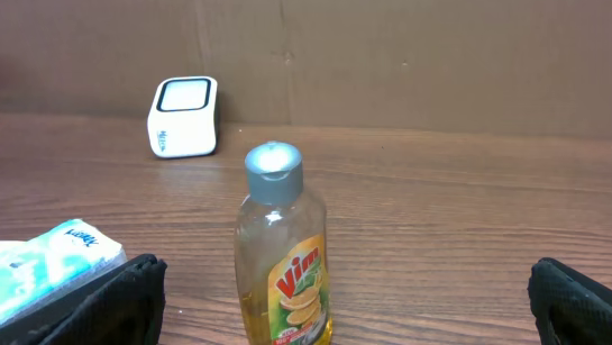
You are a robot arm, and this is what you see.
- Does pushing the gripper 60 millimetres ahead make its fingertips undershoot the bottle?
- Yes.
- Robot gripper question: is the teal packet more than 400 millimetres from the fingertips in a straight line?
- No.
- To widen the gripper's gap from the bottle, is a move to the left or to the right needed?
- Right.
